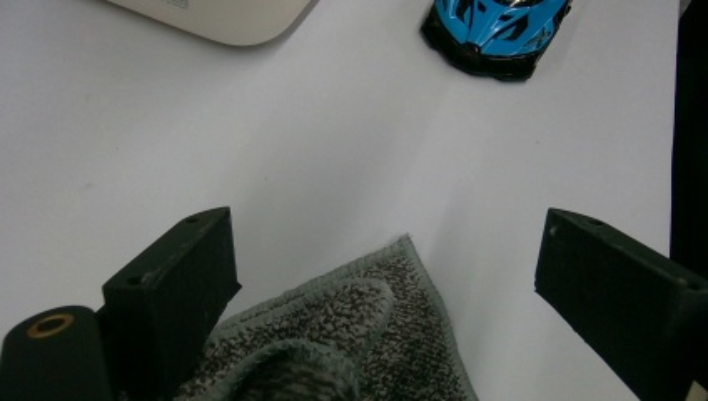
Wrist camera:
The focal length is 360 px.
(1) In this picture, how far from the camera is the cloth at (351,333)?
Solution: Estimated at 10.1 centimeters.
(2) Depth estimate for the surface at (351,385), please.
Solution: That's 8.9 centimeters.
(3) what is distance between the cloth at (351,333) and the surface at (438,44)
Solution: Just about 16.9 centimeters.
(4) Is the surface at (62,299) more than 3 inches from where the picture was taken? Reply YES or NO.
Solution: YES
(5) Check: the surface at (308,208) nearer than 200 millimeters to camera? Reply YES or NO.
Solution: YES
